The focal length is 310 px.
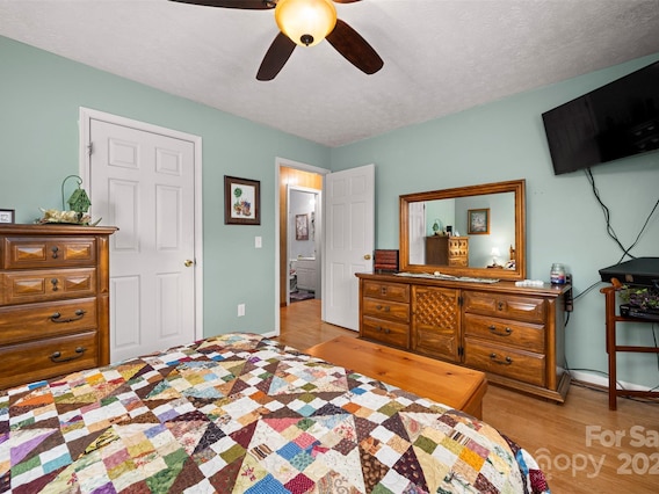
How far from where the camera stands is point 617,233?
7.71 ft

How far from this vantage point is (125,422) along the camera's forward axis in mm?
814

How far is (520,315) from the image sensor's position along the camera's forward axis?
2.33 m

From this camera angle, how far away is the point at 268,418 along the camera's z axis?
0.85 metres

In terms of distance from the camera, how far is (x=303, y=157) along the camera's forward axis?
159 inches

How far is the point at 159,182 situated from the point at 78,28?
1.17 meters

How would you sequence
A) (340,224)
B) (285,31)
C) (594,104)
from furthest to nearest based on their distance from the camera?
(340,224) → (594,104) → (285,31)

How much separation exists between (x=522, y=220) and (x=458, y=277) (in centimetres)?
76

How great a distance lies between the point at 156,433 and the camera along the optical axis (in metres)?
0.77

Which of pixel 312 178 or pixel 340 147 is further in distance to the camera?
pixel 312 178

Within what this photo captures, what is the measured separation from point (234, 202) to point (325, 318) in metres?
2.04

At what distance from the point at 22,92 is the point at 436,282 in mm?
3479

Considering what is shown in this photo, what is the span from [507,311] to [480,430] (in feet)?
6.15

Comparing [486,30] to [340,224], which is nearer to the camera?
[486,30]

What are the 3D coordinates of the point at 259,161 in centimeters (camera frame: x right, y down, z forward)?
(-80, -98, 357)

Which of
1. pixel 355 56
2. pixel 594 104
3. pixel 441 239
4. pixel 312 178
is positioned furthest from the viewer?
pixel 312 178

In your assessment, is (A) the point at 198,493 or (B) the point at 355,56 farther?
(B) the point at 355,56

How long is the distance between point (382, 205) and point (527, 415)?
2.56 meters

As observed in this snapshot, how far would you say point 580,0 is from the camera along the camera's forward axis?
66.7 inches

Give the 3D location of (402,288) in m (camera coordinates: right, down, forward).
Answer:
(0.73, 0.41, 3.10)

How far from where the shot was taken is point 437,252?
3.33 meters

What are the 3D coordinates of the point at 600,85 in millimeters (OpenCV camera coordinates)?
(2112, -1260, 2375)

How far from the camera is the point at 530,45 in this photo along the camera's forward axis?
81.7 inches
